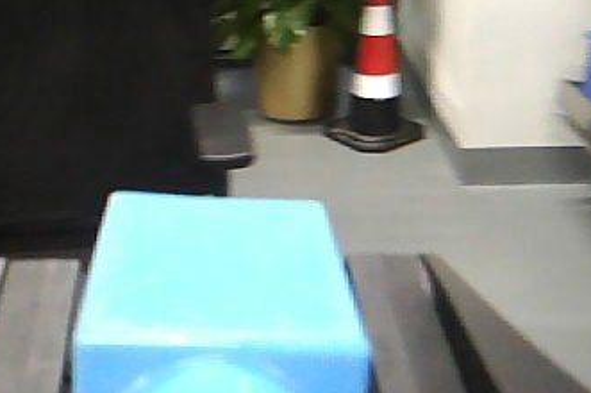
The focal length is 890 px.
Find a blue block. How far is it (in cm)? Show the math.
Position in the image: (220, 342)
Edge pixels: (74, 366), (370, 366)
Size in the image = 370 − 74 = 296 px
True size ≈ 2.9 cm
Depth = focal length × true size / size in the image = 890 × 2.9 / 296 = 8.7 cm
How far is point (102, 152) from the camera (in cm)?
140.4
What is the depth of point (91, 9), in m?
1.371
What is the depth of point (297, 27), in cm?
247.3
